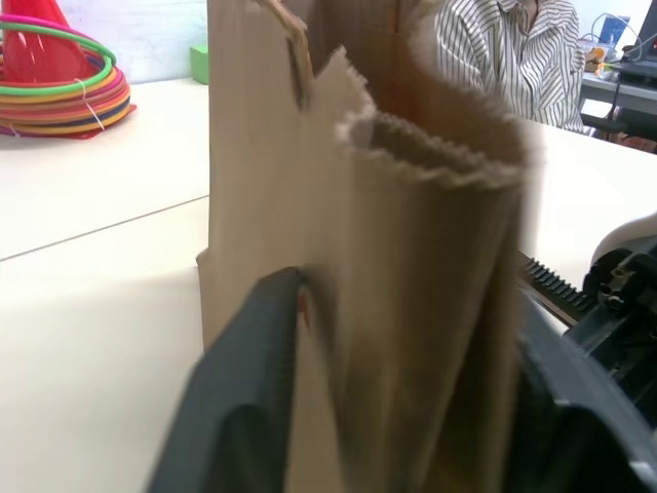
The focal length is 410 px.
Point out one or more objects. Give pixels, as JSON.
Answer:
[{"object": "bag", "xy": [412, 258]}]

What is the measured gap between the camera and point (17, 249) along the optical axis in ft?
0.92

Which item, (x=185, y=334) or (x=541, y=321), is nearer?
(x=541, y=321)

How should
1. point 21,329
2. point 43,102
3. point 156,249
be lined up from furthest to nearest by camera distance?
point 43,102, point 156,249, point 21,329

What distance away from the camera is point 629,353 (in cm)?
11.5

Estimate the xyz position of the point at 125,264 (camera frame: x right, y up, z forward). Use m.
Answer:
(-0.132, -0.010, 0.271)

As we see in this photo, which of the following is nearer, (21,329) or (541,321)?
(541,321)

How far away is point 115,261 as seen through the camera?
0.27 meters

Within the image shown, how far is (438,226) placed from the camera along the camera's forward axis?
65 mm

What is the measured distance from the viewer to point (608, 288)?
0.13 m

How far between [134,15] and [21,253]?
527 millimetres

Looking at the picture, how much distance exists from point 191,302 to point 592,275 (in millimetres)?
203

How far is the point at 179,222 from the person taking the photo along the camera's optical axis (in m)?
0.32

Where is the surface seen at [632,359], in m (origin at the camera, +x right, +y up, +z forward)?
(0.089, -0.031, 0.113)

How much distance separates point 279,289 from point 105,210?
0.995ft

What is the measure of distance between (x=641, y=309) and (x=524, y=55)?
38.05 inches

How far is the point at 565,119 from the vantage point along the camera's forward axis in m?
0.98

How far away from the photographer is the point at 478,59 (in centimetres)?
84.9
